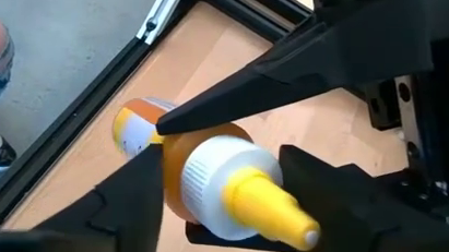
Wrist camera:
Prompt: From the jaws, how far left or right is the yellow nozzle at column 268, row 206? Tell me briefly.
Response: 8 millimetres right, more or less.

